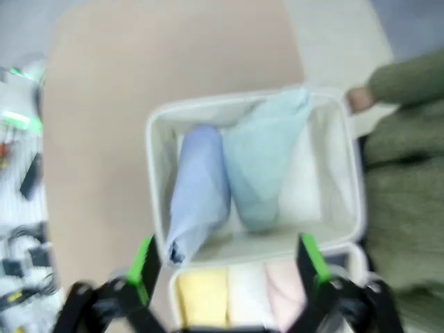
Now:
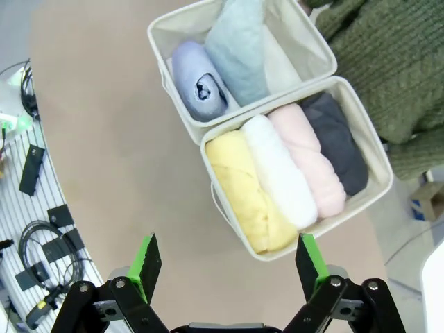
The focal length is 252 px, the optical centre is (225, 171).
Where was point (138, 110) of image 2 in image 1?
[135, 184]
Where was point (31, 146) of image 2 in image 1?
[38, 154]
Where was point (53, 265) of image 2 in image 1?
[36, 268]
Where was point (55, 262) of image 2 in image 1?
[38, 266]
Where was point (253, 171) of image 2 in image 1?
[220, 308]
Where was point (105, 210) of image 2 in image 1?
[84, 265]
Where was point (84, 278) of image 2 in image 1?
[60, 290]
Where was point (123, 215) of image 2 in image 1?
[99, 276]
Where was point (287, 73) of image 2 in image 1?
[308, 195]
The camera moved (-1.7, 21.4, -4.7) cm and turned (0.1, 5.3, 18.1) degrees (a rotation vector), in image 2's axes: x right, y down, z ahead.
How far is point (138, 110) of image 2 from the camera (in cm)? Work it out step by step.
Same point in image 1: (135, 184)
Lens distortion: too large to triangulate
Estimated depth ≈ 49.8 cm
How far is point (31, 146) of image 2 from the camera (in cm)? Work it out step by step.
Same point in image 1: (38, 154)
Lens distortion: too large to triangulate
Estimated depth ≈ 60.1 cm
